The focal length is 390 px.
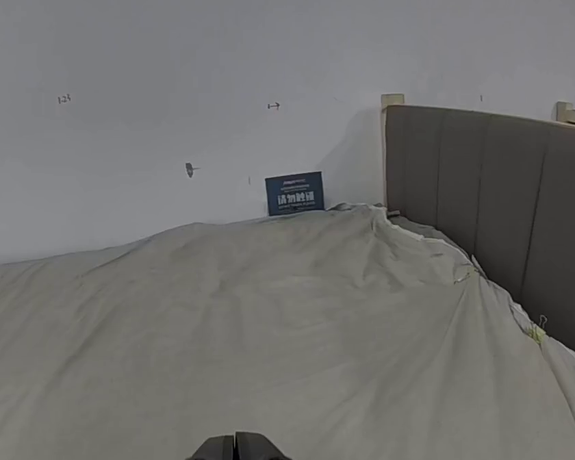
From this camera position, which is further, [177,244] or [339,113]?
[339,113]

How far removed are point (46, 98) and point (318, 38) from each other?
82.2 cm

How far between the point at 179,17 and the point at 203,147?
1.292 ft

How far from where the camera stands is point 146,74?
1.015 meters

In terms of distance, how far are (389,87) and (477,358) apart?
0.934 m

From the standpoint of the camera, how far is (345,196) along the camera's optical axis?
1.249m

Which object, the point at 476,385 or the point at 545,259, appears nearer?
the point at 476,385

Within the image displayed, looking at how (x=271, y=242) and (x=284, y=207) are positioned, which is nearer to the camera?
(x=271, y=242)

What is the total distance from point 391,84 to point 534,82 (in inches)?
25.07

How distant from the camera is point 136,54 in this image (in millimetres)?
991

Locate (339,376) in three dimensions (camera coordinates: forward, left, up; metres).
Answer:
(0.480, -0.070, -0.189)

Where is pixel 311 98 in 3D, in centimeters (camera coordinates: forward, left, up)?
(113.2, -7.8, 39.6)

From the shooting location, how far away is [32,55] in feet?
2.998

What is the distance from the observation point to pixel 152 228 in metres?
1.152

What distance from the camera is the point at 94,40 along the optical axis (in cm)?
94.8

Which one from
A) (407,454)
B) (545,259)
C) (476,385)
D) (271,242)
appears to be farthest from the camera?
(271,242)

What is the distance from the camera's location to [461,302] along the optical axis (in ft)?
1.913

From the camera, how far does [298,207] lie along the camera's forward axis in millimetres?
1227

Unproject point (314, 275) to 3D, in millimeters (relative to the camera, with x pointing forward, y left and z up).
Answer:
(750, -53, -87)

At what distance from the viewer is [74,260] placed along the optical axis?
970 mm

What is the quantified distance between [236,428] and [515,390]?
34.9 centimetres

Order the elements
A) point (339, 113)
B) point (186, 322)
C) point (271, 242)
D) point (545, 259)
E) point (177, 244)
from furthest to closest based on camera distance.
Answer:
point (339, 113) → point (177, 244) → point (271, 242) → point (186, 322) → point (545, 259)

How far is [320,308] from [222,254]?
0.343 m
